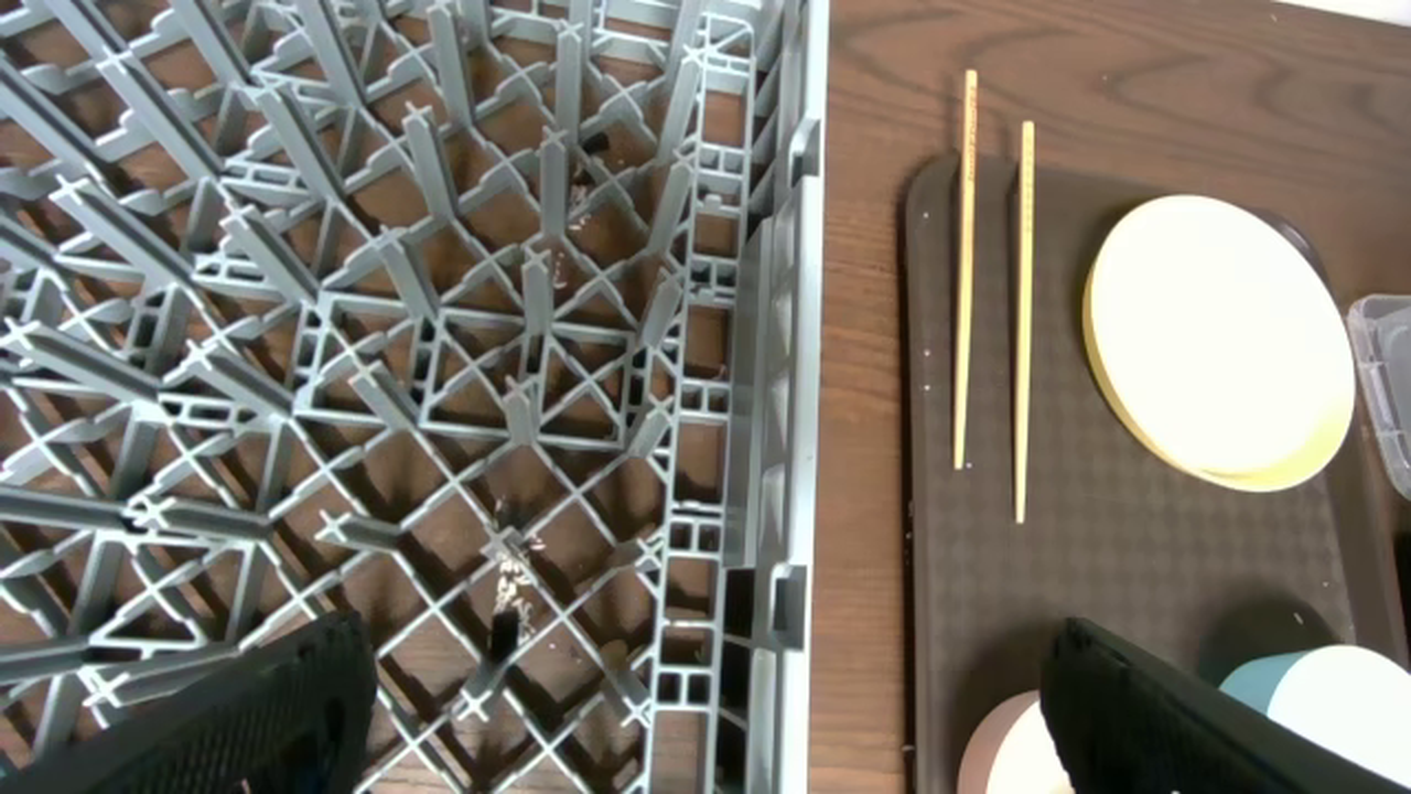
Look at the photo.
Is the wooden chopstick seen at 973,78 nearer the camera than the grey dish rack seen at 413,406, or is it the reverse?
From the camera's viewpoint, the closer of the wooden chopstick seen at 973,78 and the grey dish rack seen at 413,406 is the grey dish rack.
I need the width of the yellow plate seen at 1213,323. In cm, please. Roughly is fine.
To fit around the yellow plate seen at 1213,323, the fingers should spread 18 cm.
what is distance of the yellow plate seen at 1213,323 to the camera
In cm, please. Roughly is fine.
The distance from the camera to the yellow plate seen at 1213,323 is 44 cm.
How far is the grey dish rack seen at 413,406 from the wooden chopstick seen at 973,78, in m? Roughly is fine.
The Euclidean distance from the grey dish rack seen at 413,406 to the wooden chopstick seen at 973,78 measures 0.39 m.
